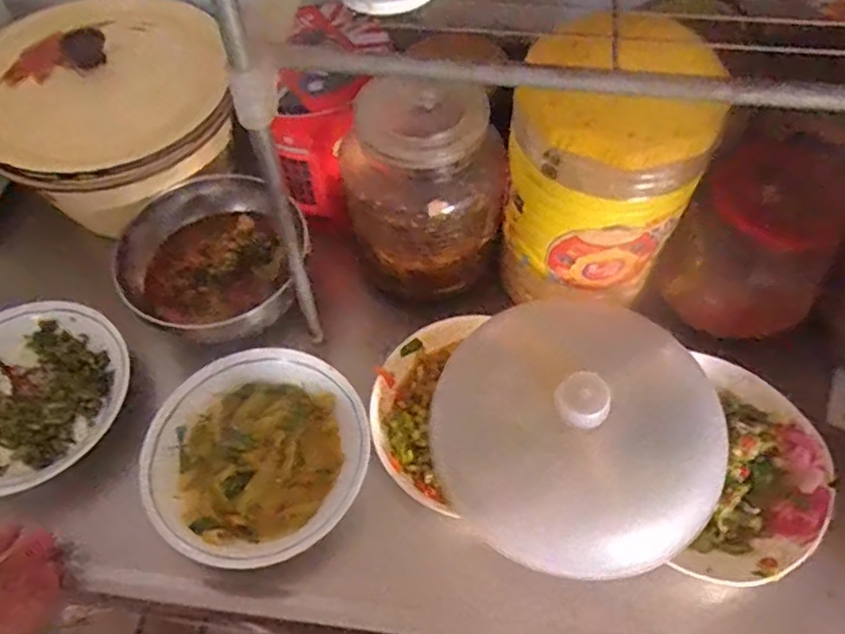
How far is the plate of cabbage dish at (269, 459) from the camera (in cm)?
52.6
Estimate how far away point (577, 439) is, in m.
0.46
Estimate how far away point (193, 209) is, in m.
0.56
